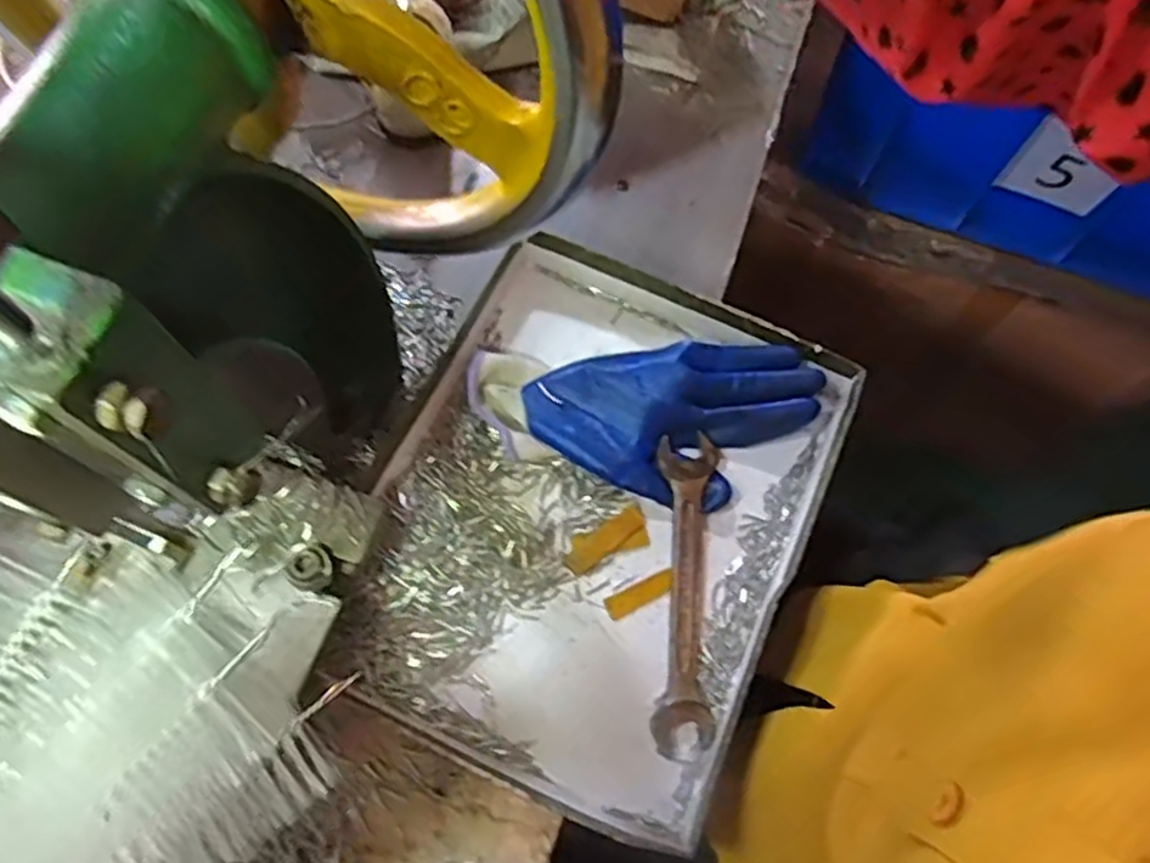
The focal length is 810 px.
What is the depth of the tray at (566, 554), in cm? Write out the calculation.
Edge pixels: (680, 286), (494, 775)
Physical size ≈ 30.8 cm
Apparent size = √((680 − 494)² + (775 − 286)²) = 523 px
Distance from the camera = focal length × physical size / apparent size = 810 × 30.8 / 523 = 47.7 cm
